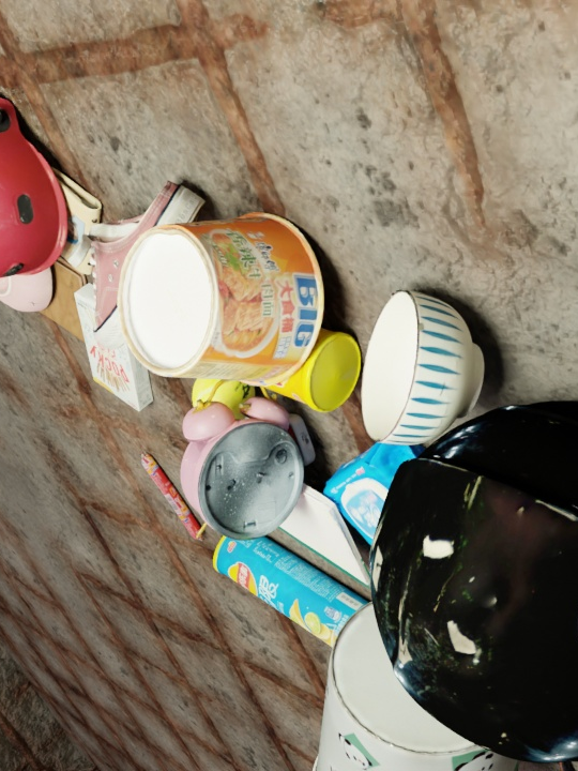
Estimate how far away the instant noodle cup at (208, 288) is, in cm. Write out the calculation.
Edge pixels: (117, 300), (324, 298)
Real size ≈ 17.1 cm
Size in the image = sqrt((324 - 117)^2 + (300 - 298)^2) = 207 px
Focal length ≈ 980 px
Distance from the camera = focal length * real size / size in the image = 980 * 17.1 / 207 = 81.0 cm
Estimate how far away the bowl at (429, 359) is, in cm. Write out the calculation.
Edge pixels: (412, 290), (412, 446)
Real size ≈ 11.7 cm
Size in the image = 446 - 290 = 156 px
Distance from the camera = focal length * real size / size in the image = 980 * 11.7 / 156 = 73.5 cm
